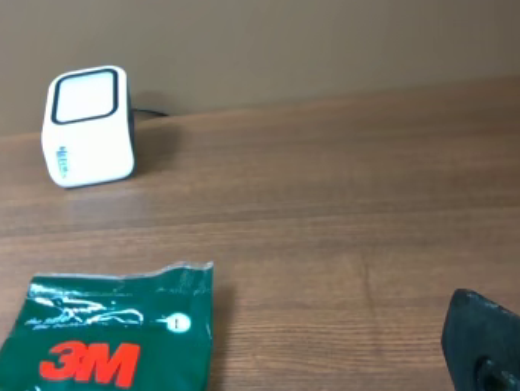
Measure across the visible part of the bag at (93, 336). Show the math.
Real span: about 13.2 cm
Opposite edges: (9, 336), (211, 336)
Apparent span = 211 - 9 = 202 px
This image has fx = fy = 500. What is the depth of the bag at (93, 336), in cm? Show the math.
Distance from the camera = focal length * real span / apparent span = 500 * 13.2 / 202 = 32.7 cm
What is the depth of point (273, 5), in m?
0.57
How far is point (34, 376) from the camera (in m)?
0.28
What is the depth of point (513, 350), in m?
0.07
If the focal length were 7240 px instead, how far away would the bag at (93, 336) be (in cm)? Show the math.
Distance from the camera = focal length * real span / apparent span = 7240 * 13.2 / 202 = 473.1 cm
